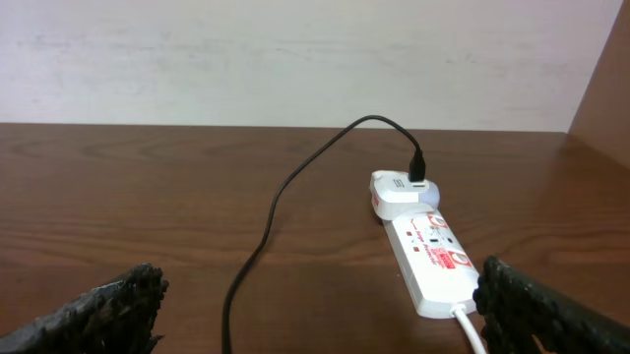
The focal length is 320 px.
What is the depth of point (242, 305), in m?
0.27
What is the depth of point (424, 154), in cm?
52.2
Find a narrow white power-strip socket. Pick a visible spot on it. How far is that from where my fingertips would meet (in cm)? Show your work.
Where the fingertips would meet: at (311, 292), depth: about 9.5 cm
Narrow white power-strip socket: at (440, 274), depth: about 27.9 cm
Ahead = object depth - fingertip depth = 27.9 - 9.5 = 18.4 cm
Right of the fingertips: about 11.3 cm
Down from the fingertips: about 5.2 cm
Total distance = sqrt(ahead^2 + right^2 + down^2) = sqrt(18.4^2 + 11.3^2 + 5.2^2) = 22.2 cm
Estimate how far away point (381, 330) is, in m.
0.26
